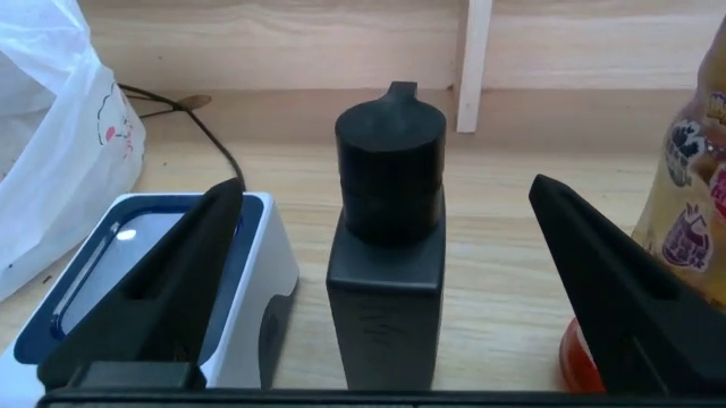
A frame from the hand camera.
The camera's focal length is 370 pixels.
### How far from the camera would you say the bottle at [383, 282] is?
Roughly 106 mm from the viewpoint.

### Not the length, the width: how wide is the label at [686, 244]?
That'd be about 11 mm.

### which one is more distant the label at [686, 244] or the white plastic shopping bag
I think the white plastic shopping bag.

